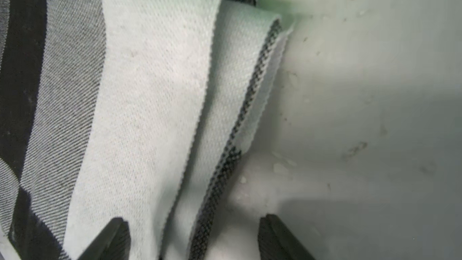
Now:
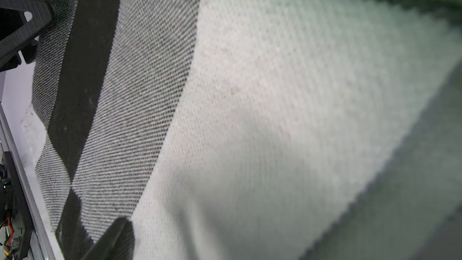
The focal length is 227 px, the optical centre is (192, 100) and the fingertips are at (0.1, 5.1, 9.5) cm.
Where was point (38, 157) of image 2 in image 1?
out of view
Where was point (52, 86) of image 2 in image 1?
out of view
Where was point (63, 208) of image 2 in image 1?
[14, 209]
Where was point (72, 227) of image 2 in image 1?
[24, 221]
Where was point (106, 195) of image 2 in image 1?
[52, 176]
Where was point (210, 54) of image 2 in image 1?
[115, 33]
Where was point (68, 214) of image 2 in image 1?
[19, 212]
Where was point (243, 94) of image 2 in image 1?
[140, 54]
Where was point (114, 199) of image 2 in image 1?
[59, 177]
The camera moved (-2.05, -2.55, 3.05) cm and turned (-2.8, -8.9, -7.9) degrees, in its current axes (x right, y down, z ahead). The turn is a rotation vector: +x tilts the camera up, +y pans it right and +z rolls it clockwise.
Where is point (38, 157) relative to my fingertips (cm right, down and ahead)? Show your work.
Same point in image 1: out of view, so can't triangulate
Depth by eye: about 25.2 cm
Right of the camera: about -17.1 cm
Down from the camera: about 5.9 cm
From the fingertips = (right, down, depth) - fingertips = (-17.1, 5.9, 25.2) - (0.1, 5.1, 9.5) = (-17.2, 0.8, 15.7) cm
If I closed now, would that point be between the fingertips? no
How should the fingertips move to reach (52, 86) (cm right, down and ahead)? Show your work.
Same point in image 1: out of view, so can't triangulate
Depth by eye: about 23.1 cm
Right of the camera = (x - centre x) * depth / focal length = (52 - 192) * 23.1 / 227 = -14.2 cm
Down from the camera = (y - centre y) * depth / focal length = (86 - 100) * 23.1 / 227 = -1.4 cm
From the fingertips = (right, down, depth) - fingertips = (-14.2, -1.4, 23.1) - (0.1, 5.1, 9.5) = (-14.3, -6.5, 13.6) cm
If I closed now, would that point be between the fingertips? no
